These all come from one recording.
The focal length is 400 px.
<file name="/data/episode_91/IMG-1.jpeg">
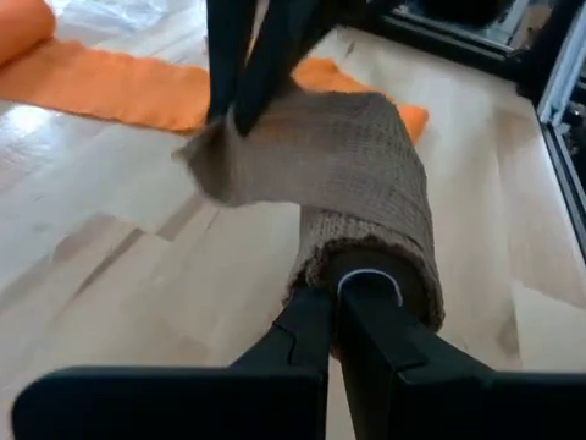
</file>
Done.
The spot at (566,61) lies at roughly 43.9 centimeters from the camera.
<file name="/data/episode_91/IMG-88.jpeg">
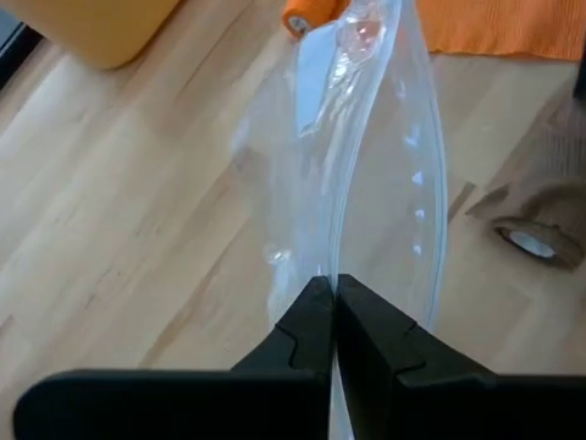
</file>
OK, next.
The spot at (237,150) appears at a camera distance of 31.1 centimeters.
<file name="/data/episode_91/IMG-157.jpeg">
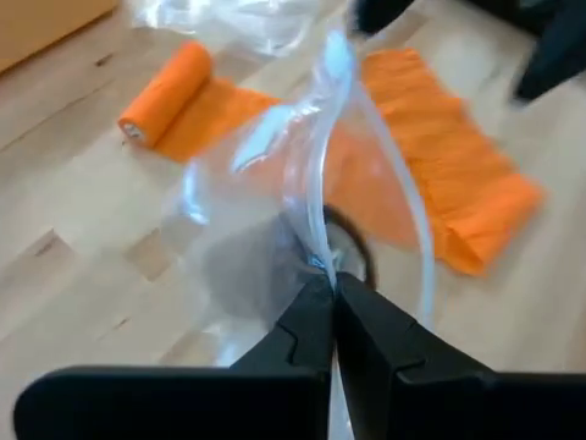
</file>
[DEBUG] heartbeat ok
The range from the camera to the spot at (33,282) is 27.9 centimeters.
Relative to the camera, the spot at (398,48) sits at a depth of 43.4 centimeters.
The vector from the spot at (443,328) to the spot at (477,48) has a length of 33.4 centimeters.
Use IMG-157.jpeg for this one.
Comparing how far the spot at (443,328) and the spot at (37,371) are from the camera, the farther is the spot at (443,328).
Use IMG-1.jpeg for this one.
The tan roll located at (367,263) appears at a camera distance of 9.5 centimeters.
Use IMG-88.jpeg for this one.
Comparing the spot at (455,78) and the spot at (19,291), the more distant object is the spot at (19,291).
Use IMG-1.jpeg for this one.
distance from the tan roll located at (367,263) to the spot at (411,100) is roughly 34.4 centimeters
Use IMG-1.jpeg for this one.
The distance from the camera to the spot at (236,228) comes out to 21.6 centimeters.
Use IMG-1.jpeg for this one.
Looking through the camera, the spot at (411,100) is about 39.7 centimeters away.
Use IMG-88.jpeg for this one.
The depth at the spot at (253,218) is 28.8 centimeters.
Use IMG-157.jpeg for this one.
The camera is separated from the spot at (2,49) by 34.3 centimeters.
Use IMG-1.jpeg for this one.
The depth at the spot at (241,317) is 17.6 centimeters.
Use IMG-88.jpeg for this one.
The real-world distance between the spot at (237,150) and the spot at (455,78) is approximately 16.5 centimeters.
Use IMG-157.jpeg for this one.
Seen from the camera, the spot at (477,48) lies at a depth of 45.2 centimeters.
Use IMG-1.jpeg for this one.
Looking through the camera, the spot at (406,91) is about 41.4 centimeters away.
